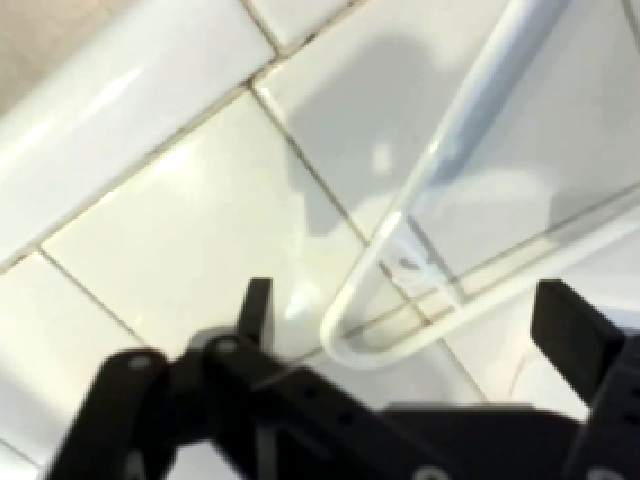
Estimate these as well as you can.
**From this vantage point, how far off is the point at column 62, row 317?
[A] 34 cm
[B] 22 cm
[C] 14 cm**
[B]

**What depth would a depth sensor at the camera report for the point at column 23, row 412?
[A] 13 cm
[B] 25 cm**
[B]

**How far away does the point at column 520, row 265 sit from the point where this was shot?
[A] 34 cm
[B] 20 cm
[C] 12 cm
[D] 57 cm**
[B]

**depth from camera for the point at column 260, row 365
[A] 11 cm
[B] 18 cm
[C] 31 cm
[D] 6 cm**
[A]

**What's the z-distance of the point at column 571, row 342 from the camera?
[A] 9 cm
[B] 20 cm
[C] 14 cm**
[C]

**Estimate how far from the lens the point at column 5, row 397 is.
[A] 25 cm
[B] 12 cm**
[A]

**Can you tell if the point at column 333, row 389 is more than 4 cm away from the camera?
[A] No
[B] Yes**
[B]

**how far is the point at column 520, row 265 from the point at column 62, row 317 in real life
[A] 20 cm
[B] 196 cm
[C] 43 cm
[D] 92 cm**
[A]

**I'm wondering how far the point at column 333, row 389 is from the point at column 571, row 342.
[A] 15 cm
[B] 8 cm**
[B]

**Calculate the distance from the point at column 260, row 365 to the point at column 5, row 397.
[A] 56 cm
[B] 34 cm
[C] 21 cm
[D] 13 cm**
[C]

